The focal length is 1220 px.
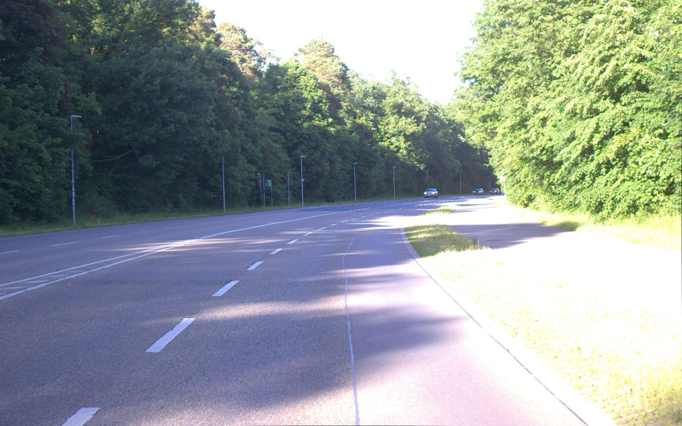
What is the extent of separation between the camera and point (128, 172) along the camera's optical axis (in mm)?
72789

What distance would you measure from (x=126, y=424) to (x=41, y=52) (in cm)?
5604

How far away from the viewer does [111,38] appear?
6949 cm

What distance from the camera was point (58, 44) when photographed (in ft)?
206

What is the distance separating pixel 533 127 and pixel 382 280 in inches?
1318

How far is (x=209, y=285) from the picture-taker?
18.5 m

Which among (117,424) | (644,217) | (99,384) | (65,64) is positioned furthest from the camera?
(65,64)

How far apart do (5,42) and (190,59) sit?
20.7 metres

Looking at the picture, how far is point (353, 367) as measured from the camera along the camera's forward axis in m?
10.4

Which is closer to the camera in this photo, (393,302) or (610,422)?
(610,422)

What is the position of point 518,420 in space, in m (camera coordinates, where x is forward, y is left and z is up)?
(8.09, -1.19, -1.40)

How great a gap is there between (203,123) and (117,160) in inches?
243

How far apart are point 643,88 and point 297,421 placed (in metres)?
34.9

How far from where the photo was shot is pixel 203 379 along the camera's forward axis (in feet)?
31.7

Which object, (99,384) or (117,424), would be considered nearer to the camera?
(117,424)

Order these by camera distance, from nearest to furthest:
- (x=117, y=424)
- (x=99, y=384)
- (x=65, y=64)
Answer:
1. (x=117, y=424)
2. (x=99, y=384)
3. (x=65, y=64)

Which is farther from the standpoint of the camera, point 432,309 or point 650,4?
point 650,4

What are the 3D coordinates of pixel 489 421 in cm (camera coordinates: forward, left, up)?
(805, -100, -140)

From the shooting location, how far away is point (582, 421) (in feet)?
26.6

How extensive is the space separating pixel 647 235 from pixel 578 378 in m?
23.0

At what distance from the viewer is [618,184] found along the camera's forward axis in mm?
40365

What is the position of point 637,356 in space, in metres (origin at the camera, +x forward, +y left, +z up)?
(10.34, -2.54, -1.25)

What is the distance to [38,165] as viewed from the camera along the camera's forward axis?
54.3 m
